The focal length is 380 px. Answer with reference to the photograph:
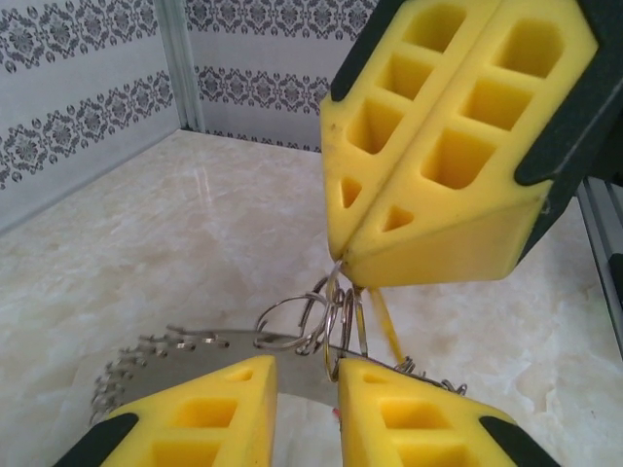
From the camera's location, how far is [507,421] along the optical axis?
6.3 centimetres

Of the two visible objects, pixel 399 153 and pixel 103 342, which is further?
pixel 103 342

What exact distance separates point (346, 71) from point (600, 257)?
1.634 ft

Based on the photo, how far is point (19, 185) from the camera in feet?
1.780

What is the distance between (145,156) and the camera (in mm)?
678

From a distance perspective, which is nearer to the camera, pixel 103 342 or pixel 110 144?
pixel 103 342

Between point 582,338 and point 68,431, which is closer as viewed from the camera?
point 68,431

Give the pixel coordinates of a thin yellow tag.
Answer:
[386, 326]

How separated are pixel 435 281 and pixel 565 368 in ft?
1.086

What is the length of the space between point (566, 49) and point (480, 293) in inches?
14.91

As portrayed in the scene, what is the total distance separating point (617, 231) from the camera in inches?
19.08

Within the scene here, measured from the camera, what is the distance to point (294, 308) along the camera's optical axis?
1.286ft

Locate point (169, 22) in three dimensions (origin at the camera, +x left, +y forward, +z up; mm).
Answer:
(254, 712, 401)

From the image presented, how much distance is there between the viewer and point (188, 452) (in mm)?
60

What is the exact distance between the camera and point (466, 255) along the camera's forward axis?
0.077m

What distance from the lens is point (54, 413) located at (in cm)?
30.7

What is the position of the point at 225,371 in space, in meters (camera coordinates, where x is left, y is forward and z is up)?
(0.017, 0.082, -0.029)
